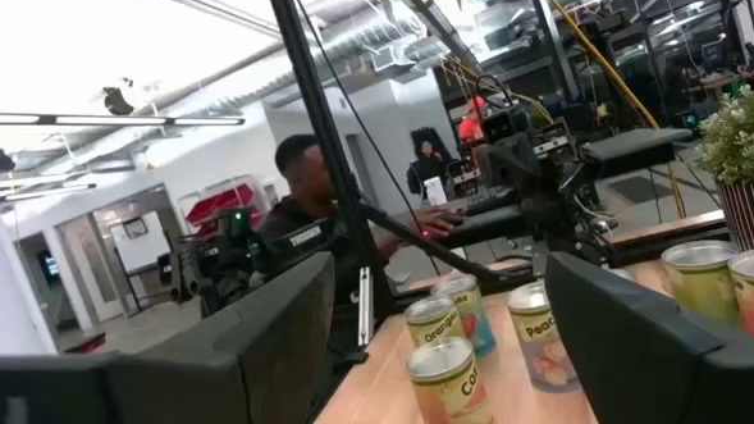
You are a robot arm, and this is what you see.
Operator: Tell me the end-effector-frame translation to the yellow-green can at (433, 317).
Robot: 0.020 m to the right / 0.254 m down / 0.317 m forward
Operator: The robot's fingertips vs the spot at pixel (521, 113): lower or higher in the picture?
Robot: Lower
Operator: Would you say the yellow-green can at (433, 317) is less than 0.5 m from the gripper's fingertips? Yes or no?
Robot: Yes
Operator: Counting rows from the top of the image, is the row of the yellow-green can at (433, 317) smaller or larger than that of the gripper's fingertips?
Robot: Larger
